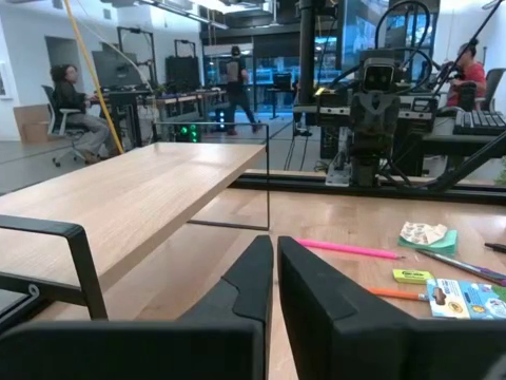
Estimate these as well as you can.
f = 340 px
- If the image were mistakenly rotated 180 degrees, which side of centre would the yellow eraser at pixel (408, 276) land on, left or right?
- left
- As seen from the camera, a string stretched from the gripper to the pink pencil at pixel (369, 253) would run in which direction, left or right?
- right
